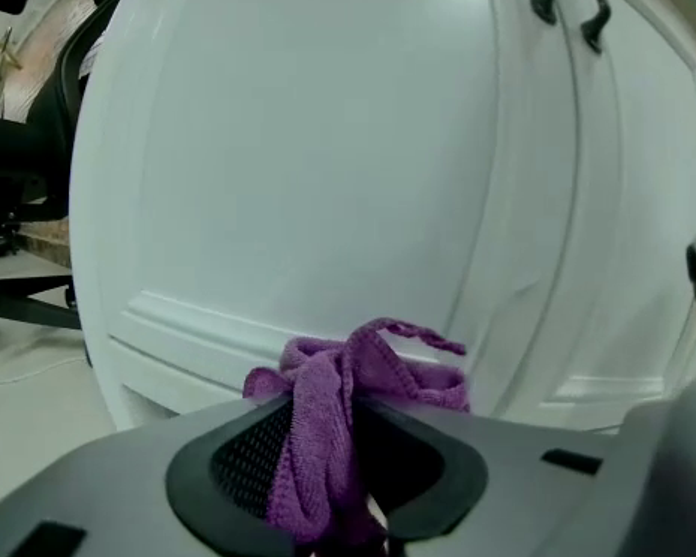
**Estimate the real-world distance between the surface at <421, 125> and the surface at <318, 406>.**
approximately 28.6 centimeters

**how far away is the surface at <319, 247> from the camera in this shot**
approximately 26.4 centimeters

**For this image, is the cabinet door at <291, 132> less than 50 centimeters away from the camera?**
yes

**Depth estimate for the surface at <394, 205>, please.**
approximately 25.0 centimeters

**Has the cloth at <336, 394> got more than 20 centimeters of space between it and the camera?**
no

